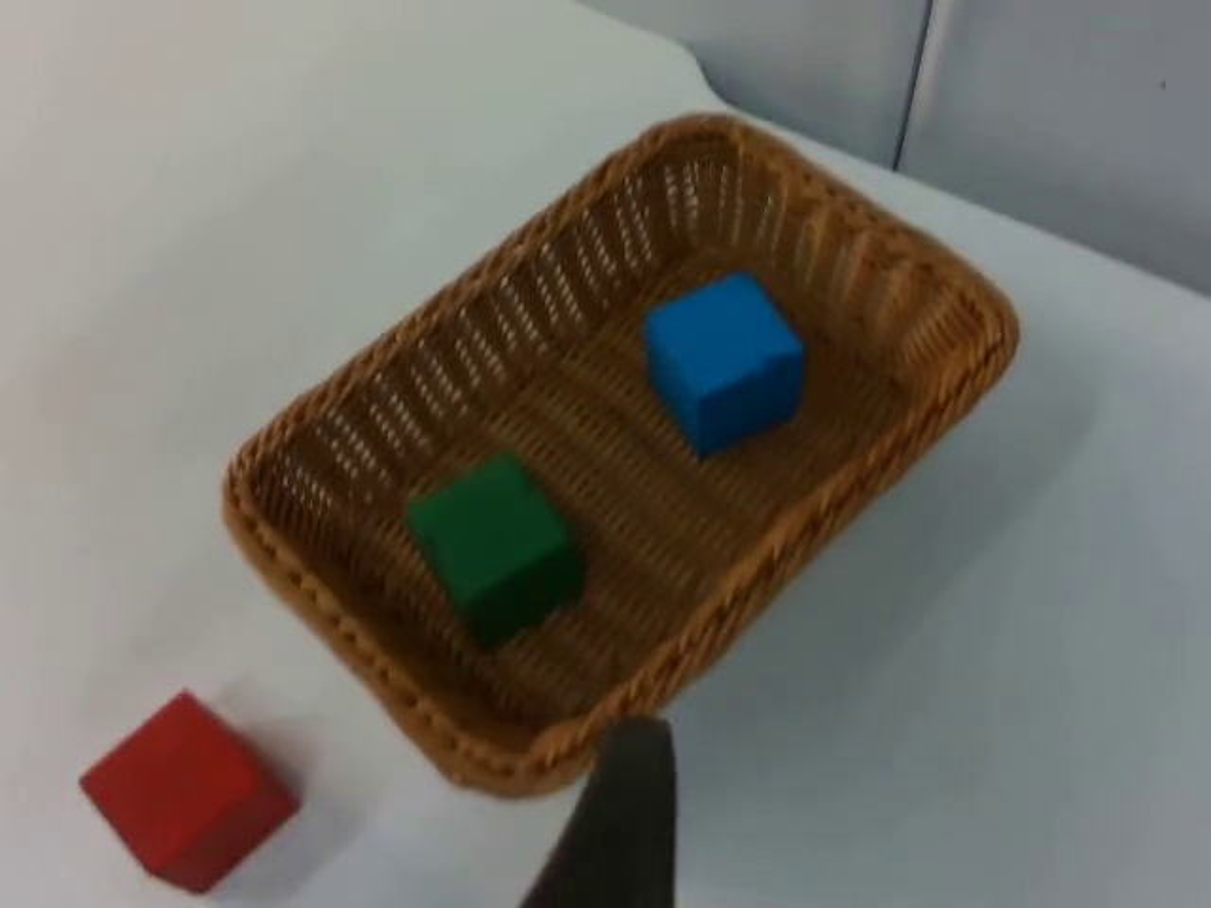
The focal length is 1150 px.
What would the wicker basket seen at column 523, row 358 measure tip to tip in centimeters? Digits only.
28.8
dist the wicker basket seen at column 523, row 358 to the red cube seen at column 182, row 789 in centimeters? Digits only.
23.0
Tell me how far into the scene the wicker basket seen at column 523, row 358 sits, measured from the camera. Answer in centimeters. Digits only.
52.5
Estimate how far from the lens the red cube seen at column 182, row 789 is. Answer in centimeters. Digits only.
41.3
